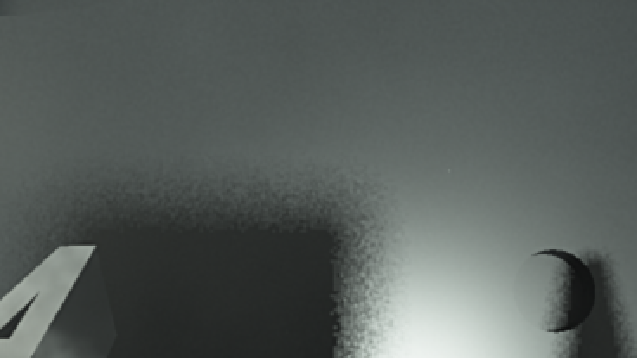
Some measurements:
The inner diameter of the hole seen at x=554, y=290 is 13 millimeters.
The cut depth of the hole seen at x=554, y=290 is 7 millimeters.
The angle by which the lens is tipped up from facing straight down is 12°.
